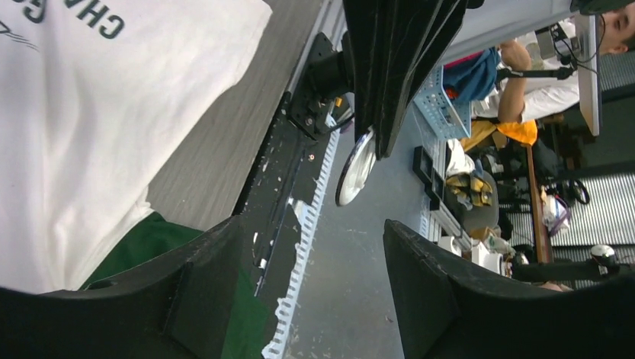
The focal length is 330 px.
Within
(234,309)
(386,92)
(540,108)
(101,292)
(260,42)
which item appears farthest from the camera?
(540,108)

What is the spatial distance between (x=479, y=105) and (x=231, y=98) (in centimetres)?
125.2

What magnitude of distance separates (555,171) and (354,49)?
121.94 inches

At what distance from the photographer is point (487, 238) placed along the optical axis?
3.825 ft

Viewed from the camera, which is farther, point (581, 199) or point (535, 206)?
point (581, 199)

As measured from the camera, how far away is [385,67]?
127 mm

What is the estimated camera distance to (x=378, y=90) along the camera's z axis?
0.436 feet

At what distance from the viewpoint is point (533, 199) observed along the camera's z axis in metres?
2.416

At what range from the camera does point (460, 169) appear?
4.737ft

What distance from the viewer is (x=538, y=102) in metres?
1.413

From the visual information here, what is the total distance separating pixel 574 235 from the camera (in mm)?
3388

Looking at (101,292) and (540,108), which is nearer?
(101,292)

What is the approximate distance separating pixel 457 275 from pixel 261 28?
0.467m

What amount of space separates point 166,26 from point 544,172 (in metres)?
2.965

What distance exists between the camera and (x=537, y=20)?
55.2 cm

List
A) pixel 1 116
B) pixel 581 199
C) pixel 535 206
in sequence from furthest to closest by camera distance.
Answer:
1. pixel 581 199
2. pixel 535 206
3. pixel 1 116

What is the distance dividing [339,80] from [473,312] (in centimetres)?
46.7

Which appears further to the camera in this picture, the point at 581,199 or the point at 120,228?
the point at 581,199

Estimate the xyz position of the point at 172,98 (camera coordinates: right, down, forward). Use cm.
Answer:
(-15.1, -8.4, 34.3)

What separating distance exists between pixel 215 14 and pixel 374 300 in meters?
0.503

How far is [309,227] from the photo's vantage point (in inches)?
18.80

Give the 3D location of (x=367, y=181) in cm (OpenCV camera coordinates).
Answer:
(9.4, 0.4, 62.3)

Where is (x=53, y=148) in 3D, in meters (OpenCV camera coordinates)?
(-0.209, -0.025, 0.259)
